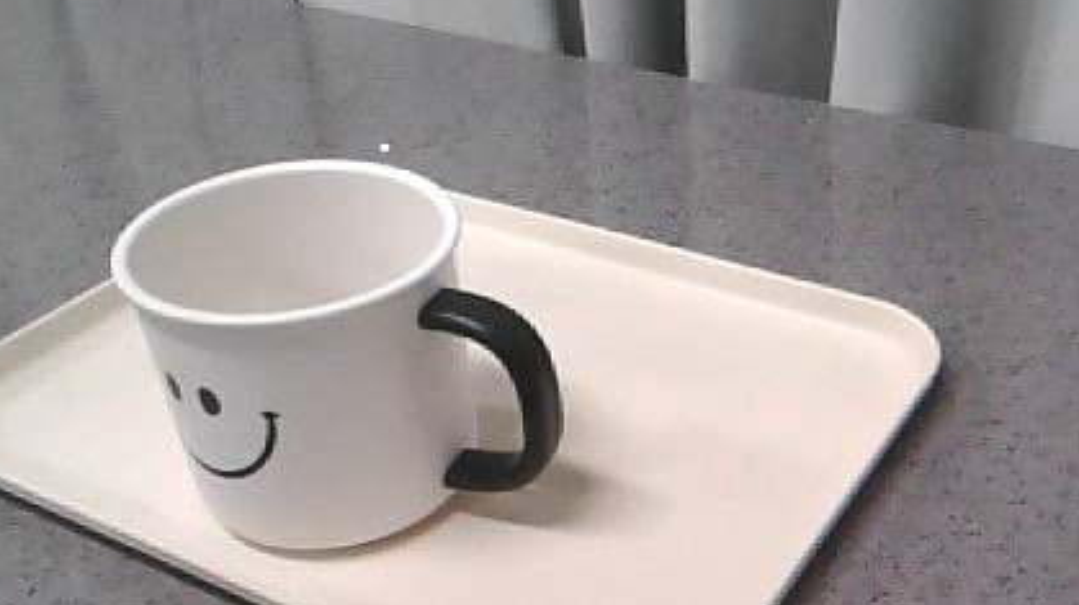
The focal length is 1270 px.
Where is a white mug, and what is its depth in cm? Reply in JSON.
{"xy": [307, 317], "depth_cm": 32.1}
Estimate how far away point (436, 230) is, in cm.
37.2
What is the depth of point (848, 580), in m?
0.369
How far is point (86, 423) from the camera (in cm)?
43.8
